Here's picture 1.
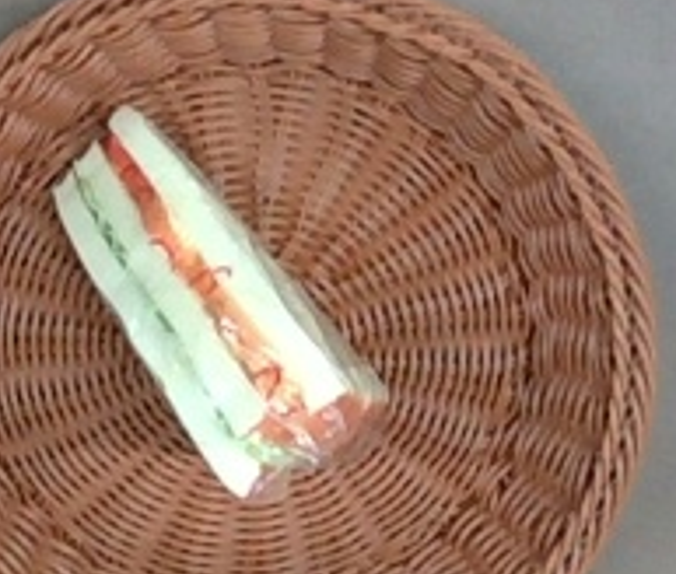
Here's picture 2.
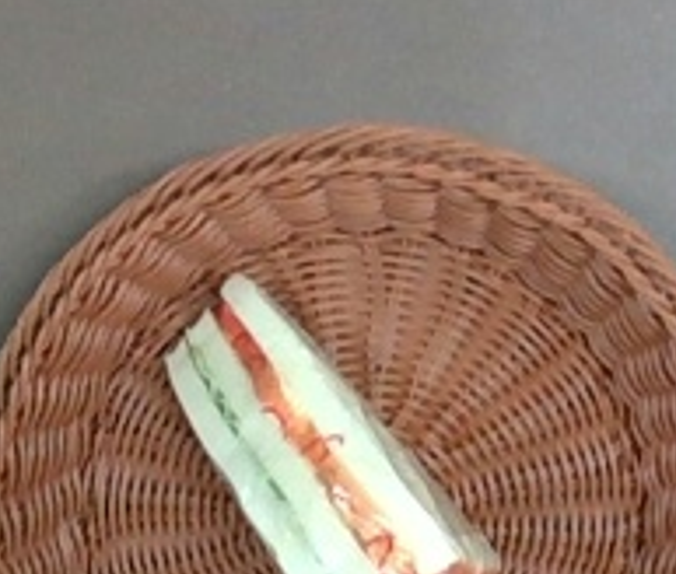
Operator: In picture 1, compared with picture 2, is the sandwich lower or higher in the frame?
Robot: higher
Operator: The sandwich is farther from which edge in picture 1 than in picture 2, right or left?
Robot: right
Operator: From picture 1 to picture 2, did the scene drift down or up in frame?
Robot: down
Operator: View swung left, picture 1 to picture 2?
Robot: yes
